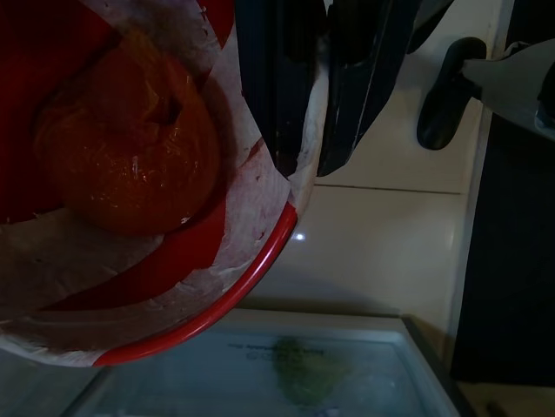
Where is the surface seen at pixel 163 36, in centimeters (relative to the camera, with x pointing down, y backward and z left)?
(-10.4, -20.9, 6.9)

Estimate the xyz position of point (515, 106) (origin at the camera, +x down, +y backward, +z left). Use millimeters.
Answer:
(-118, -397, -275)

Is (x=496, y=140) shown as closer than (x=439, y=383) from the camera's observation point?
No

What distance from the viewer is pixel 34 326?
14.9cm

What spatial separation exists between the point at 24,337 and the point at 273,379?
445 mm

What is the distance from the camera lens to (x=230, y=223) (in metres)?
0.19

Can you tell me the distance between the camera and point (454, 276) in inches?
26.79

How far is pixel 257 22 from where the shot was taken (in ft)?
0.20

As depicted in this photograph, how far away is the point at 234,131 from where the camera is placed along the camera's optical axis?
197 mm

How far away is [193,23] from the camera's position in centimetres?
20.2

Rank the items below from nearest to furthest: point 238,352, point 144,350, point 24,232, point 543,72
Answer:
point 144,350
point 24,232
point 543,72
point 238,352

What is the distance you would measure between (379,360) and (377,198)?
288mm

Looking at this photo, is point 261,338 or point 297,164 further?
point 261,338

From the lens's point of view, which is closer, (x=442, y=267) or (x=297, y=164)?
(x=297, y=164)

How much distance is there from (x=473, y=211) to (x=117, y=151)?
2.151ft

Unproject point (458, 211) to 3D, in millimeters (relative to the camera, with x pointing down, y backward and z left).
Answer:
(7, -656, -347)

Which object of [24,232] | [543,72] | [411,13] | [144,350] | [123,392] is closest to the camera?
[411,13]

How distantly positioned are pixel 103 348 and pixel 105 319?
0.118 ft

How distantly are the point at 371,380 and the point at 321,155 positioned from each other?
1.782ft

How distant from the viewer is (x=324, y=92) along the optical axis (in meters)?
0.07

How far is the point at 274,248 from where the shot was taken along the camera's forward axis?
0.10 meters

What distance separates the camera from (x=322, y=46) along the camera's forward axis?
0.219 feet

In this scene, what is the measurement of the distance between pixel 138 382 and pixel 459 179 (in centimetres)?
64.5
